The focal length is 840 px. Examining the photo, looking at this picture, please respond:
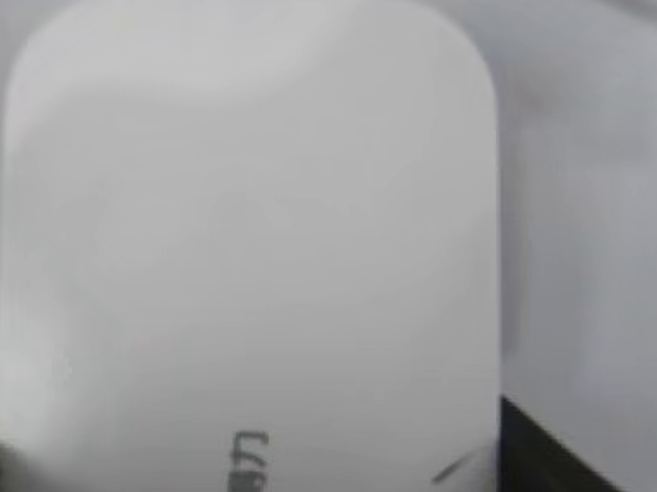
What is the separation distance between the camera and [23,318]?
9.7 cm

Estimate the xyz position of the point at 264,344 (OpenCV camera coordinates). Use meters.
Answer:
(-0.008, 0.012, 0.099)

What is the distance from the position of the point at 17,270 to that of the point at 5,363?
11 mm

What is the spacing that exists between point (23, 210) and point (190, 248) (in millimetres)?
20

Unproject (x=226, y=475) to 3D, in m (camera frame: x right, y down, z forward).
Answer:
(-0.012, 0.027, 0.098)

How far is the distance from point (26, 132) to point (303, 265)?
0.120 feet

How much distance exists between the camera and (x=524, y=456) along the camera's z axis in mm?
99

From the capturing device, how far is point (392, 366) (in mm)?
101

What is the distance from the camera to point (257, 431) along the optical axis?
3.87 inches

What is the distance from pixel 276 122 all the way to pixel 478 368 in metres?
0.04

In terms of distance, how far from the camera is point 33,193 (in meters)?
0.10

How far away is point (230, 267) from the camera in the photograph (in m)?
0.10

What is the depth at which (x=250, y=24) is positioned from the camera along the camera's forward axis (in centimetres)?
10.2

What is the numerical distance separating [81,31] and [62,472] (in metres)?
0.05

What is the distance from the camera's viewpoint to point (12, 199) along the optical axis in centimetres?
9.7

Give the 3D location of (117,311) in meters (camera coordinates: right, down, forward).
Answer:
(-0.025, 0.008, 0.098)

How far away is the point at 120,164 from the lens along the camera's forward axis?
0.324 feet

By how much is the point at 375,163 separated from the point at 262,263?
18mm
